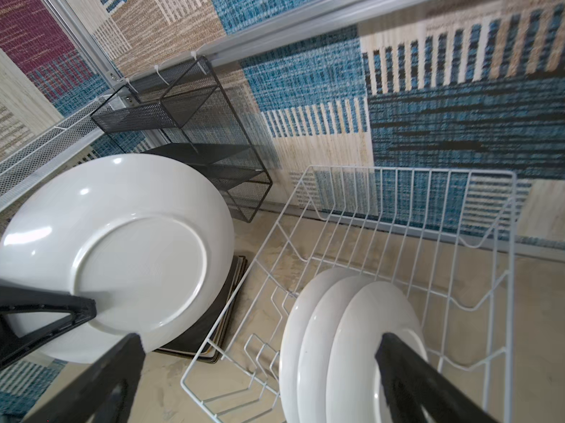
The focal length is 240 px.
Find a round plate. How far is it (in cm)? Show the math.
Pixel: (122, 235)
Endpoints: (63, 173), (174, 337)
Apparent size = sqrt((174 - 63)^2 + (337 - 173)^2) = 198 px
Actual size ≈ 17.3 cm
Distance = focal length * actual size / apparent size = 240 * 17.3 / 198 = 21.0 cm
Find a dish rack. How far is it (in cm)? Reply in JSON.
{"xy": [378, 224], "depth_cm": 50.5}
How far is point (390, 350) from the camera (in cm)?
8.6
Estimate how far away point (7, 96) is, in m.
0.530
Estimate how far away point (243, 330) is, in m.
0.479
